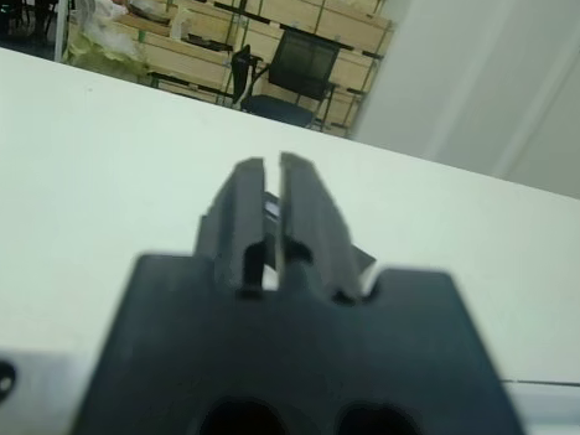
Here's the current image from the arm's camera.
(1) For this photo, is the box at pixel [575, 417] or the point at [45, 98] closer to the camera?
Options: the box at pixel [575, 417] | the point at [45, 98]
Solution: the box at pixel [575, 417]
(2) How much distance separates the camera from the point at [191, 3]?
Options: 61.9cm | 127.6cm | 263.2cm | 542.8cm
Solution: 263.2cm
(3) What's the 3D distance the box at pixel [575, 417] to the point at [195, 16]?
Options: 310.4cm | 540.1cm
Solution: 310.4cm
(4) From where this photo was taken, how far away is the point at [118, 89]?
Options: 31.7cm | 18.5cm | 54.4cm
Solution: 54.4cm
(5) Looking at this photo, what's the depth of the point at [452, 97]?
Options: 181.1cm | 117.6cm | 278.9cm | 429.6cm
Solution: 278.9cm
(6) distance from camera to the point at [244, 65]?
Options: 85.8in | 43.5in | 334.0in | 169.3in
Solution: 85.8in
